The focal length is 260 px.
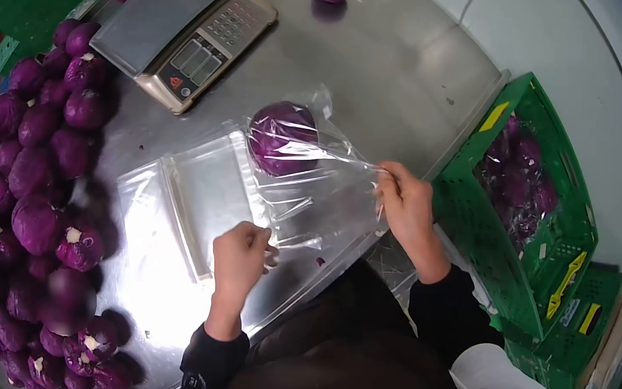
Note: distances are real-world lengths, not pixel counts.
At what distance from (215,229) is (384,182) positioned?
335mm

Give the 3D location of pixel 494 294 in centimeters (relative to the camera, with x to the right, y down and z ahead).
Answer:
(62.6, 31.7, 68.0)

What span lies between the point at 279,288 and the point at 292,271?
0.045m

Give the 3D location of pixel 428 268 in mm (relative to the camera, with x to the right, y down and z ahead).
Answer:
(162, 96, 323)

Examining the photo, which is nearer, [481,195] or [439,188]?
[481,195]

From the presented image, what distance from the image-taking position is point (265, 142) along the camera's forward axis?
0.397m

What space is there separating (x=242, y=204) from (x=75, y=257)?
406 millimetres

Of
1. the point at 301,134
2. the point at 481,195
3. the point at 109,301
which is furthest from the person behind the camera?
the point at 109,301

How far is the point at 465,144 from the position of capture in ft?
1.720

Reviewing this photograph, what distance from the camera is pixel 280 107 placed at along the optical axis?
397mm

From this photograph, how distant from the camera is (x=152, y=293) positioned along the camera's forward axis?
19.69 inches

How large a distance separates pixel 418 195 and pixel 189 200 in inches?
16.40

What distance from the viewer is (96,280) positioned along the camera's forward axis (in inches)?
19.73

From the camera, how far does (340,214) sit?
0.582 m

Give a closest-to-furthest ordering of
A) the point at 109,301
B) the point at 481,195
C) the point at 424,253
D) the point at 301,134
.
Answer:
the point at 424,253
the point at 301,134
the point at 481,195
the point at 109,301

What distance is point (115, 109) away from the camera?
1.682 feet

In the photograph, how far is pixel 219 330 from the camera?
290mm

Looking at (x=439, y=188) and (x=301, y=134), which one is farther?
(x=439, y=188)

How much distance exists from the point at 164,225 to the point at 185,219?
0.063m

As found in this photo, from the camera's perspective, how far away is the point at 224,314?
29.5 cm

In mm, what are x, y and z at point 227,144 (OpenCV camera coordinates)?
(-170, -104, 516)

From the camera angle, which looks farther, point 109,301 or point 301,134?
point 109,301

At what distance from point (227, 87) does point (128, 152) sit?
0.286 meters
